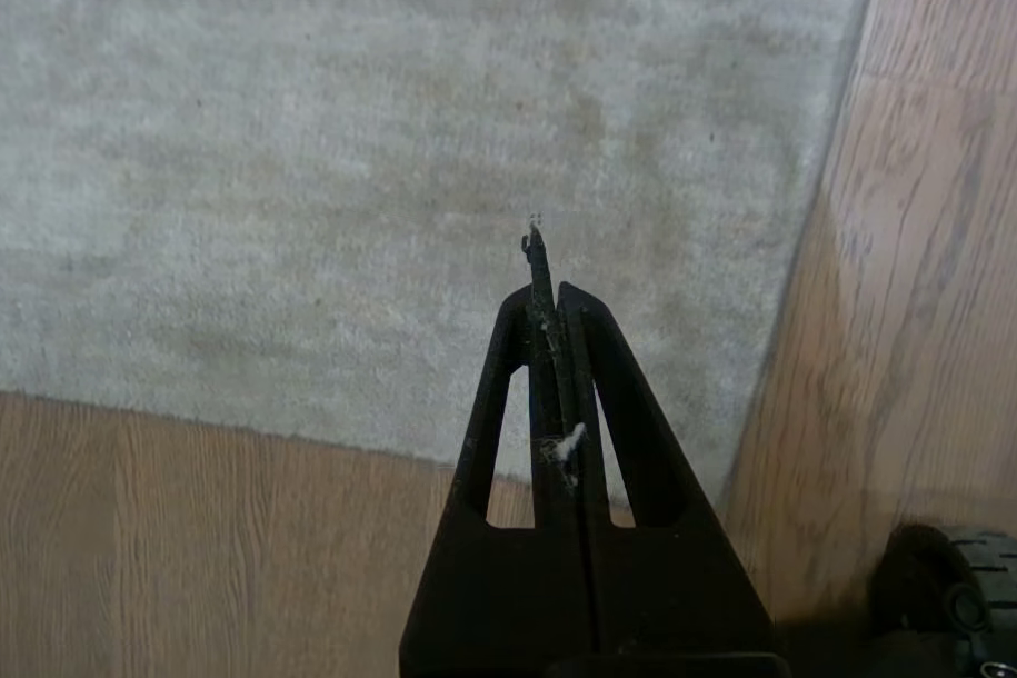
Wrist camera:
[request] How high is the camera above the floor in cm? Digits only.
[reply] 54.3
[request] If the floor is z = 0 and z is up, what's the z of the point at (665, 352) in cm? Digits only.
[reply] 1.6
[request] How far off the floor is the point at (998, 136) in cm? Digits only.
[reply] 0.0
